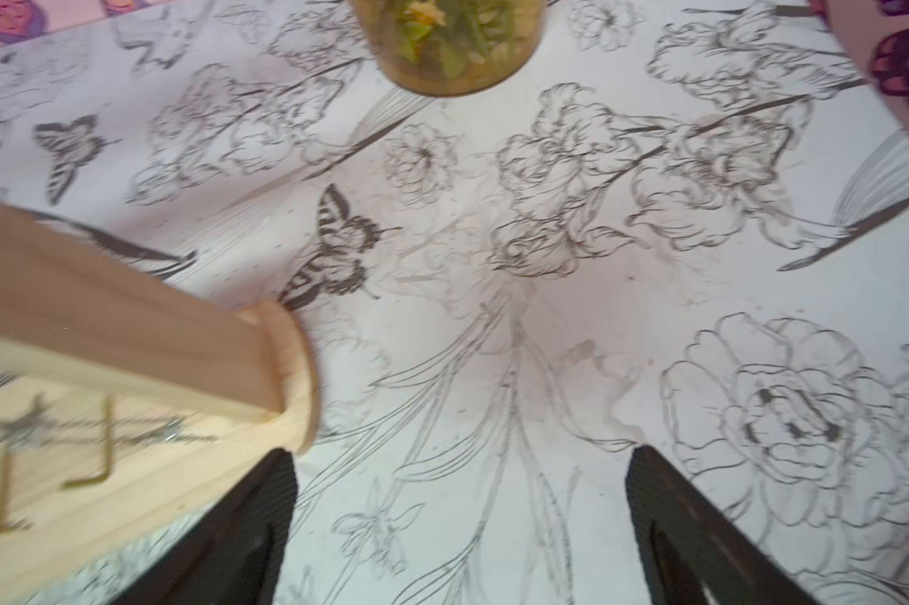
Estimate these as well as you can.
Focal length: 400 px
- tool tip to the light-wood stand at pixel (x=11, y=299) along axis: 0.9 inches.
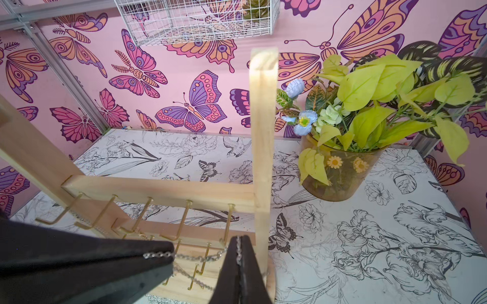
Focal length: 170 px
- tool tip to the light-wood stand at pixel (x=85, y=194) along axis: 3.0 inches.
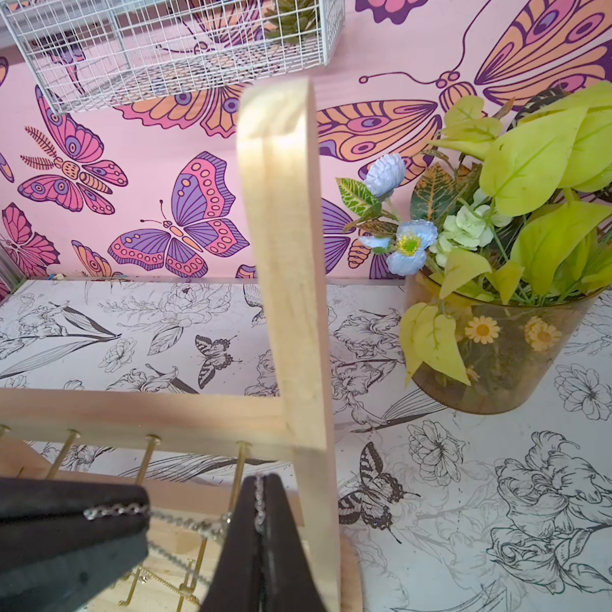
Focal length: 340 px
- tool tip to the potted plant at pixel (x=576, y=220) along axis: 7.7 inches.
